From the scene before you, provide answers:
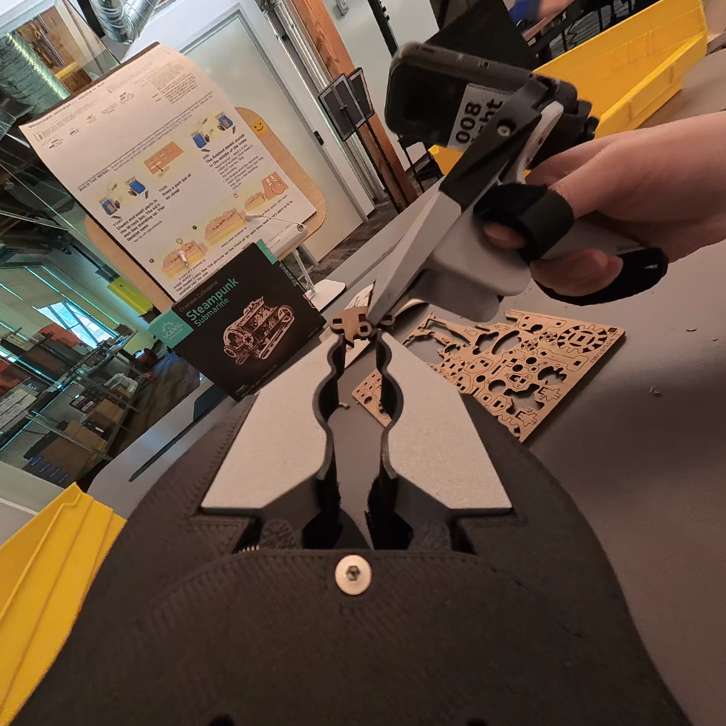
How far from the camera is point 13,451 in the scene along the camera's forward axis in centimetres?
299.5

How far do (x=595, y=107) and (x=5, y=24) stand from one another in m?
3.228

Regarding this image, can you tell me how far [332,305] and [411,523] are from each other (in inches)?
21.39

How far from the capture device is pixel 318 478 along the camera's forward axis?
7.0 centimetres

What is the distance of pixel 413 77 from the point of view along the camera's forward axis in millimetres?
183

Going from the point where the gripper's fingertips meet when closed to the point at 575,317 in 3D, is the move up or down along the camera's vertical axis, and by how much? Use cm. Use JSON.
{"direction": "up", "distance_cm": 2.4}

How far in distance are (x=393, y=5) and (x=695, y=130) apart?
6.086 metres

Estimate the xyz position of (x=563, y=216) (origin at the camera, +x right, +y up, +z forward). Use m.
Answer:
(0.086, 0.063, 0.131)

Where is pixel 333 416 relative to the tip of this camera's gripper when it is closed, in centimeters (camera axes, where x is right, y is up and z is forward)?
(-3.2, -7.4, 18.9)

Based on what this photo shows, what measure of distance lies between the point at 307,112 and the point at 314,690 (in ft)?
15.789

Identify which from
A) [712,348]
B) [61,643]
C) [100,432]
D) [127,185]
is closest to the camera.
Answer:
[712,348]

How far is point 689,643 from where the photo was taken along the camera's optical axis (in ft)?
0.380

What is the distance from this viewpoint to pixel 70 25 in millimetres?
2017

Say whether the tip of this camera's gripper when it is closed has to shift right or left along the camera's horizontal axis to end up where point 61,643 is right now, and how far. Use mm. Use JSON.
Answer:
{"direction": "left", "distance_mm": 228}

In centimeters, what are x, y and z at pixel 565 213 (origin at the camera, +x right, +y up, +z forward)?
(8.7, 6.4, 13.1)

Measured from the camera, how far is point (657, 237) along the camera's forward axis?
0.492 ft

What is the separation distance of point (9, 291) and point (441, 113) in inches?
264.37

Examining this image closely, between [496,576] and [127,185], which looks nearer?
[496,576]

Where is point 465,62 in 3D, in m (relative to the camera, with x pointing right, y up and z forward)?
(0.061, 0.177, 0.180)

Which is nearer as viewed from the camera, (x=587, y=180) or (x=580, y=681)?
(x=580, y=681)

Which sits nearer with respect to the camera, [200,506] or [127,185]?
[200,506]

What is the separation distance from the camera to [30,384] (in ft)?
11.072

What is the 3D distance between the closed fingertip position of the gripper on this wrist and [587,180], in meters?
0.120

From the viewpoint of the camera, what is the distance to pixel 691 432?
0.159 m

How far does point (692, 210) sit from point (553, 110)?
0.260 ft

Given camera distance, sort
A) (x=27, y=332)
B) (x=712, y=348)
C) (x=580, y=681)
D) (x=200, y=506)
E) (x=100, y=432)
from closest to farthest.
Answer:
1. (x=580, y=681)
2. (x=200, y=506)
3. (x=712, y=348)
4. (x=100, y=432)
5. (x=27, y=332)

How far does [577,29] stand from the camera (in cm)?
322.3
